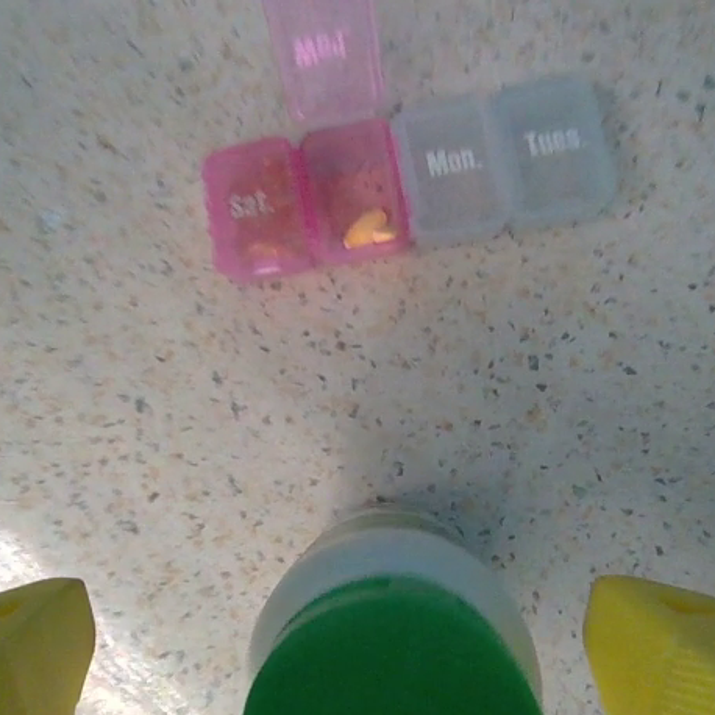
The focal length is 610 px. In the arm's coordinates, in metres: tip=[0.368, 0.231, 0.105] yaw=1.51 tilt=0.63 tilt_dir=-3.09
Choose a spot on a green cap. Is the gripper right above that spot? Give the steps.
Green cap: pixel (386, 664)
Where the gripper would land: (337, 607)
Error right in the image ≈ 0.006 m
Error up in the image ≈ -0.005 m
Image right, in the arm's axes = (cos(yaw), sin(yaw)) = (cos(1.51), sin(1.51)) = (0.061, 0.998)
Image up, in the arm's axes = (-sin(yaw), cos(yaw)) = (-0.998, 0.061)
Move = error right * image right + error up * image up = 0.006 * (0.061, 0.998) + (-0.005) * (-0.998, 0.061) = (0.005, 0.006) m
Target = tip + move = (0.368, 0.231) + (0.005, 0.006) = (0.373, 0.237) m
Distance to move = sqrt(0.005^2 + 0.006^2) = 0.008 m
Lined up (within 0.02 m)? 0.008 < 0.02, so yes
